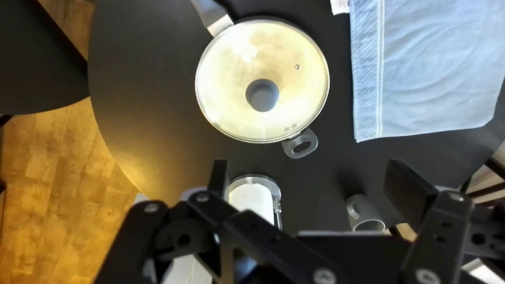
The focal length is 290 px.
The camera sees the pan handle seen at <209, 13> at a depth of 53.0cm.
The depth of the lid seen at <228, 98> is 65.0cm.
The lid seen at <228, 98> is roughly 26.7cm across.
